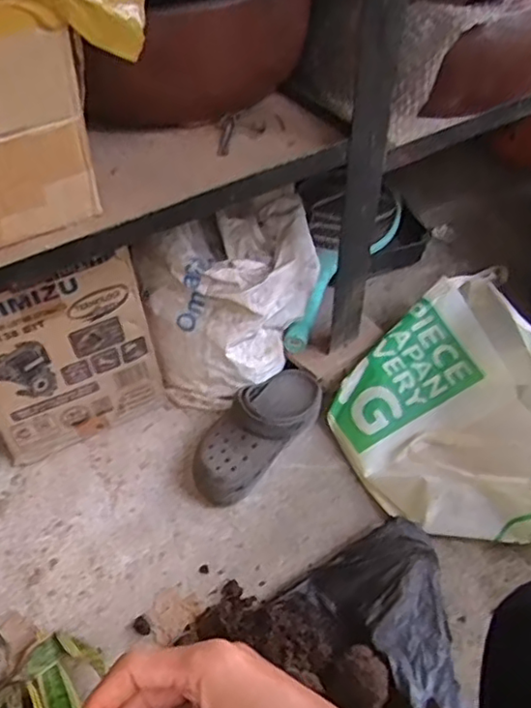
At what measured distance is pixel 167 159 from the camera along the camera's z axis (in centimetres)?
73.7

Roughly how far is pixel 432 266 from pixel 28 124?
0.81 metres

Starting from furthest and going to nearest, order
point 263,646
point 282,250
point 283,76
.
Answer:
1. point 282,250
2. point 283,76
3. point 263,646

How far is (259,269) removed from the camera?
0.89 metres

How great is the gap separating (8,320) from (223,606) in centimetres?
43.6

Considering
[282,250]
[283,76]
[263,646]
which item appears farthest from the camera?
[282,250]

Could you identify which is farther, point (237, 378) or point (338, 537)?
point (237, 378)

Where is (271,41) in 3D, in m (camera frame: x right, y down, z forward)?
(0.006, -0.343, 0.755)

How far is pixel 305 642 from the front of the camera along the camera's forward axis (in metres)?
0.71

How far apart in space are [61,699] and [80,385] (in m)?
0.40

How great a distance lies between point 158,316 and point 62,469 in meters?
0.27

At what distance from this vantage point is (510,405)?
3.051ft

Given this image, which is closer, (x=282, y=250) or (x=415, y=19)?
(x=415, y=19)

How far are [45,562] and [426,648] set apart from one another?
1.598ft

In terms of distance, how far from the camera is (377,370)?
36.86 inches

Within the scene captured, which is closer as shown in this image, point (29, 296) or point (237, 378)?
point (29, 296)

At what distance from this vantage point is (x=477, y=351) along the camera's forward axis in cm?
96.1

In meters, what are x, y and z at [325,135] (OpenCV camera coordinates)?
(0.068, -0.245, 0.763)

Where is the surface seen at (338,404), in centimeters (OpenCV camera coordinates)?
(10.7, 7.7, 94.1)

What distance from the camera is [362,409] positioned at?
36.15 inches

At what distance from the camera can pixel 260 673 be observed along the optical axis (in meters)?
0.28

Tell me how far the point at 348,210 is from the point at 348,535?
0.42 metres

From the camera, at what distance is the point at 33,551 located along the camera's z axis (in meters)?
0.83
